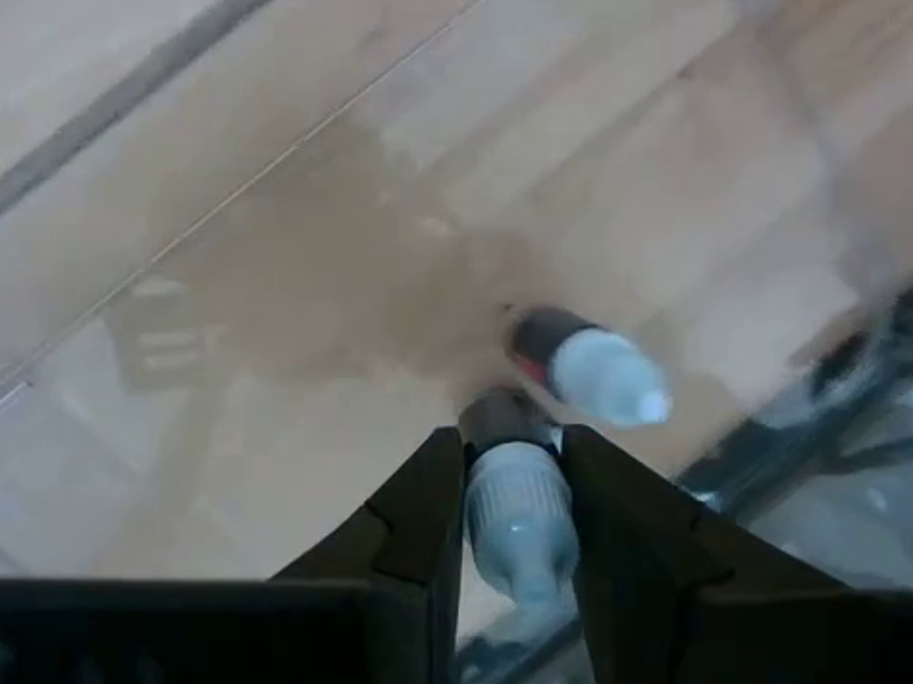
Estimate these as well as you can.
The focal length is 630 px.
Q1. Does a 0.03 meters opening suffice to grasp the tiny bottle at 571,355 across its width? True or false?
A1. True

